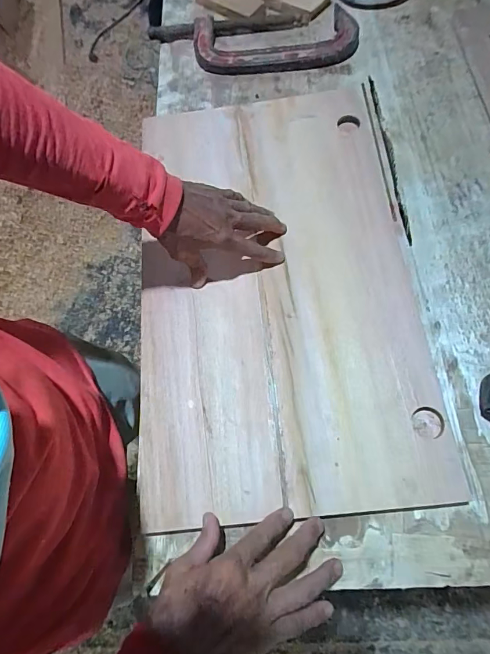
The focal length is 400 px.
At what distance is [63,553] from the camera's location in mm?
340

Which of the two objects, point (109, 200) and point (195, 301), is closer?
point (109, 200)

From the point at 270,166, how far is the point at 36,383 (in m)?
0.44

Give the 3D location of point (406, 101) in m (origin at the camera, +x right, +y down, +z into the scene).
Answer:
(0.258, -0.360, 0.633)

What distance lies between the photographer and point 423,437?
0.44 metres

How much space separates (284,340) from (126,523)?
0.28 meters

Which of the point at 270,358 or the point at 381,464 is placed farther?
the point at 270,358

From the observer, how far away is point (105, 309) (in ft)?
5.06

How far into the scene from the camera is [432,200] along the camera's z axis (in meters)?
0.56

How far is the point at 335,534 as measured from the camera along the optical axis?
422mm

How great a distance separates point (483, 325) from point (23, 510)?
51.2cm

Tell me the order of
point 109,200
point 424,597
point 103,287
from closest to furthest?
point 109,200
point 424,597
point 103,287

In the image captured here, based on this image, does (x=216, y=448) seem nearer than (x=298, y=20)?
Yes

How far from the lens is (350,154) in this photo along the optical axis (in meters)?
0.58

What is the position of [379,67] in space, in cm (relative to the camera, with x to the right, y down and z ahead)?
(22.6, -43.5, 66.3)

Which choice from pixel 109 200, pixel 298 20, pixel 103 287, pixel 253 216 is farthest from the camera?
pixel 103 287

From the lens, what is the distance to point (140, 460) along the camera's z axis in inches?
17.75

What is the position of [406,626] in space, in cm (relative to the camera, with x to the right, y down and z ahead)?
(43.2, 80.4, 106.3)

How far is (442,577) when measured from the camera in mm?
399

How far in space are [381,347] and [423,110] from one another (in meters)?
0.41

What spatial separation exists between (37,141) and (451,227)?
0.50 m

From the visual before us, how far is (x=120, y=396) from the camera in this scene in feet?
1.95

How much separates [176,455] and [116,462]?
73mm
